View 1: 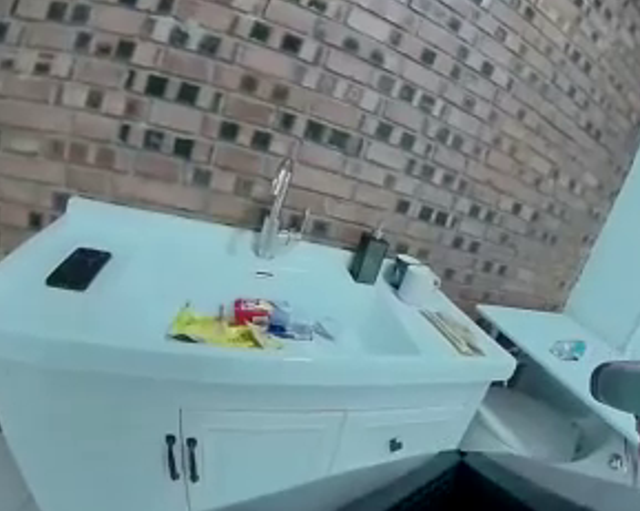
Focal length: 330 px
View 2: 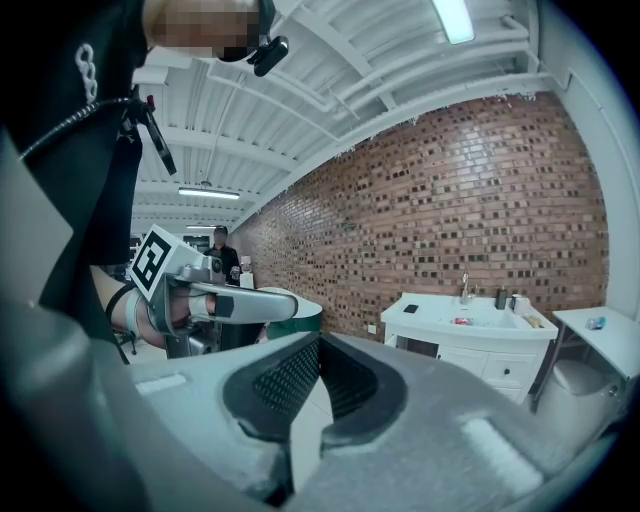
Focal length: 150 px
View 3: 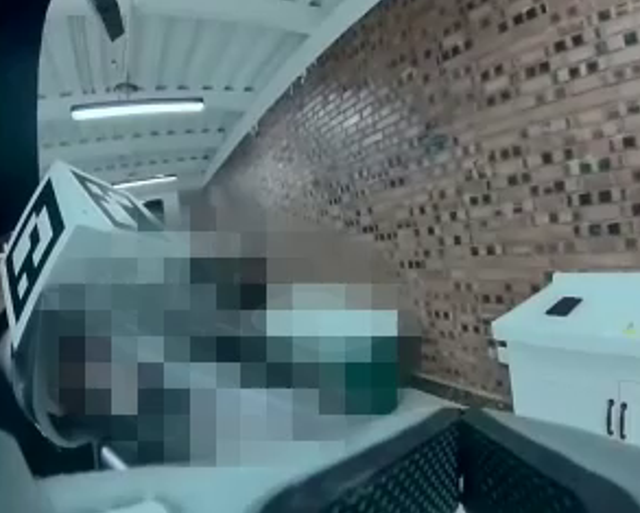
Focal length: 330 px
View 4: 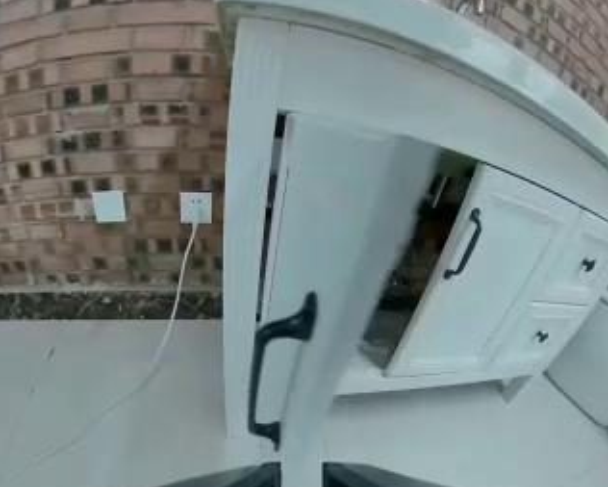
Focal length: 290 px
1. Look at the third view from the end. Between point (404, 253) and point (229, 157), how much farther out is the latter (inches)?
Around 33.1 inches deeper.
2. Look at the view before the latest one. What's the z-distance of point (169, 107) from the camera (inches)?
Around 119.0 inches.
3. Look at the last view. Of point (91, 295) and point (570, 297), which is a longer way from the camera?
Point (91, 295) is further away.
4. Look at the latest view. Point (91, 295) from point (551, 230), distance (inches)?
Around 48.4 inches, point to point.
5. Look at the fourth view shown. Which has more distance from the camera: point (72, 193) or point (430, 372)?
Point (72, 193) sits farther back.
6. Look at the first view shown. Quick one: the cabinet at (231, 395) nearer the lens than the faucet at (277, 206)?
Yes
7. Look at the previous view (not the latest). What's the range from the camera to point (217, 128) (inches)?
It's roughly 201.0 inches from the lens.
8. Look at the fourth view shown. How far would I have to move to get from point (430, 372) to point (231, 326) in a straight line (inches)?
Looks like 18.4 inches.
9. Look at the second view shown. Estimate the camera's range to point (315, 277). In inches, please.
The depth is 82.9 inches.
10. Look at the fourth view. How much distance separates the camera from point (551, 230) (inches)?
Approximately 18.6 inches.
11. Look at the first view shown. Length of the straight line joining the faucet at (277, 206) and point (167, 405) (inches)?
Around 20.0 inches.
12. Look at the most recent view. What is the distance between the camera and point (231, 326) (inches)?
It's about 17.1 inches away.
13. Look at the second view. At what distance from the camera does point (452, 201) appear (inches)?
It's 36.6 inches away.
